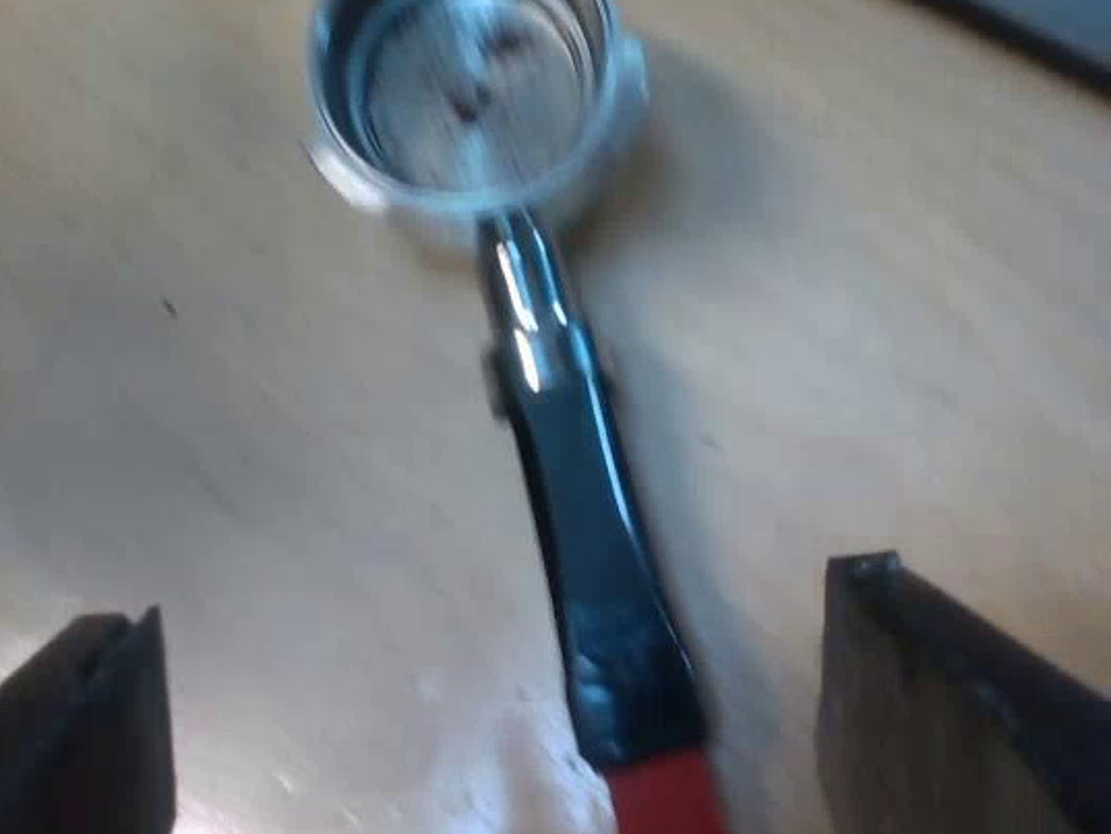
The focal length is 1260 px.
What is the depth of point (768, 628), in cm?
24.6
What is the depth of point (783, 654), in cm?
24.5
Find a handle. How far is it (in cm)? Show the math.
Pixel: (636, 710)
Edge pixels: (514, 213), (647, 756)
Span in pixels = √((647 - 514)² + (756 - 213)²) = 559 px
Physical span ≈ 9.9 cm
Depth = focal length · physical span / span in pixels = 1260 · 9.9 / 559 = 22.3 cm
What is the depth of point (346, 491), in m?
0.260
